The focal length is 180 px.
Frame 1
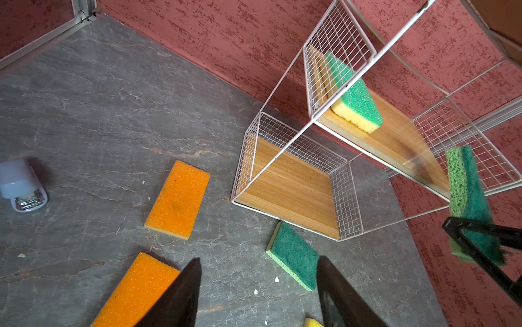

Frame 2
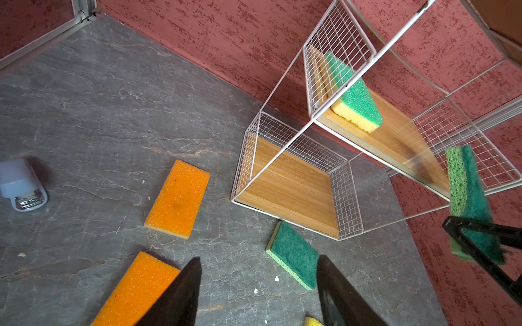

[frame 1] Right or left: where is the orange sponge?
left
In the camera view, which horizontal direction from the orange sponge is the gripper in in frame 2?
right
